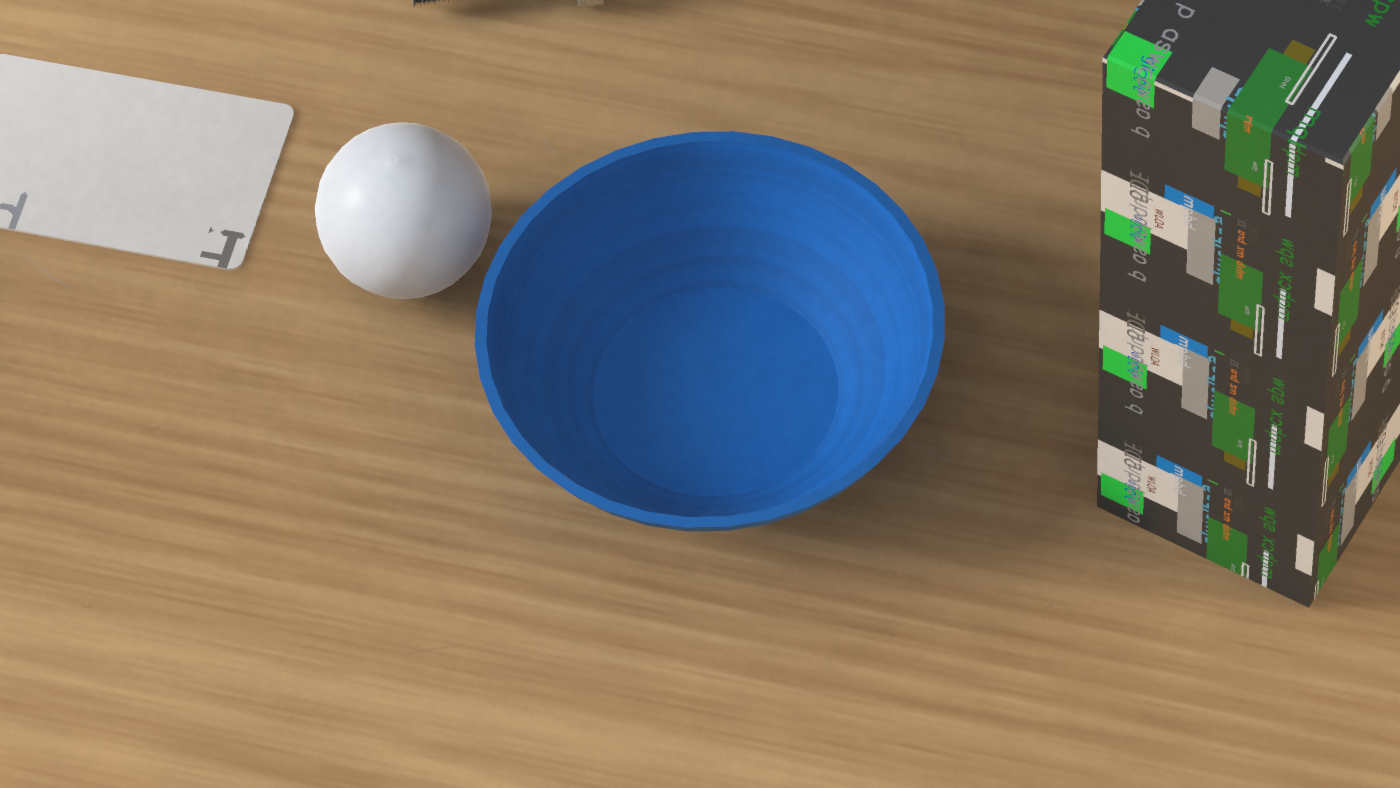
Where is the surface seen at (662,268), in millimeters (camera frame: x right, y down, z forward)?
(-10, -33, 1431)

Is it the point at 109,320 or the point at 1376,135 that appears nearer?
the point at 1376,135

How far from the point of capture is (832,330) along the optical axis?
4.661 feet

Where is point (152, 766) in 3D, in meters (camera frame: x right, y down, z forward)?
(-0.136, 0.093, 1.371)

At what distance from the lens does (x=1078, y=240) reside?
4.720ft

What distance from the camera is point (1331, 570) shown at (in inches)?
54.35

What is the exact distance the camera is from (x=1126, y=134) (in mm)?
1249

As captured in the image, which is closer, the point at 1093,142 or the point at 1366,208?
the point at 1366,208

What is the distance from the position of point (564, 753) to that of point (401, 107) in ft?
0.666

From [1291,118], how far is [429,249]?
0.279 m

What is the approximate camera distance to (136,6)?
1.496 meters

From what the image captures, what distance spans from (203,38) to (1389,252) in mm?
364

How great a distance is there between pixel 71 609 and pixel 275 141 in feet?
0.490

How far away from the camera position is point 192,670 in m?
1.385

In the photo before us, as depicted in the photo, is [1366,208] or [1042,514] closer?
[1366,208]

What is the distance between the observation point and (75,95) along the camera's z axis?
4.856 feet

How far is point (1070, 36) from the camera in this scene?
58.01 inches
